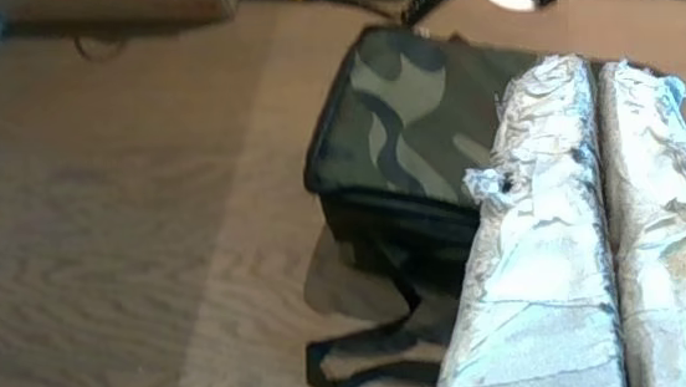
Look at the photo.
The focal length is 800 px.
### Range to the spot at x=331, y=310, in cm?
82.9 centimetres

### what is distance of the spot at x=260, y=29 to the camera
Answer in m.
1.050 metres

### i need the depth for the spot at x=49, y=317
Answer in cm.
89.5 centimetres

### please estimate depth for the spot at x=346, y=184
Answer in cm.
69.6 centimetres

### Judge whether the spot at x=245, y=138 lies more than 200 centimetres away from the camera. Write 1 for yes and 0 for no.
0

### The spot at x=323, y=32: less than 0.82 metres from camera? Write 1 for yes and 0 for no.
0

